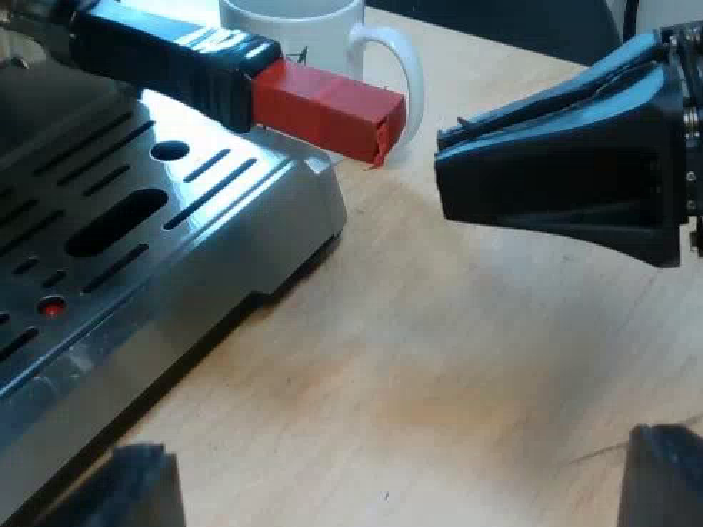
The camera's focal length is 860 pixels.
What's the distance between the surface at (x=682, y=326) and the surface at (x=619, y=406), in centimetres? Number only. 6.8
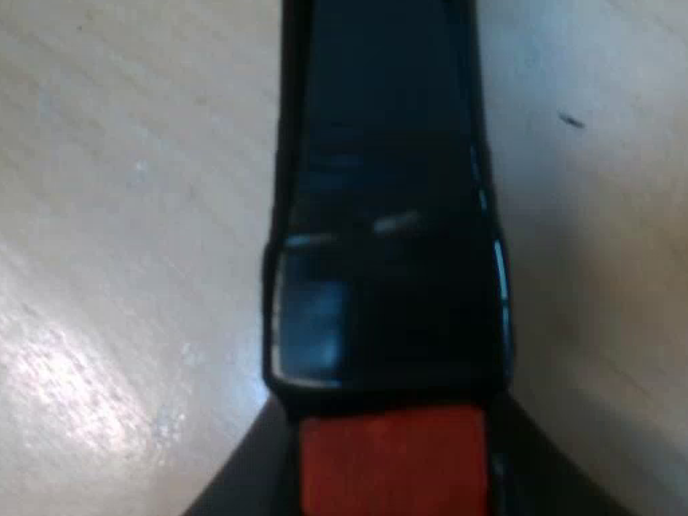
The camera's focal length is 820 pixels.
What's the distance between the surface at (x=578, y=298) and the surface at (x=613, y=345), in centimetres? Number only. 0.9
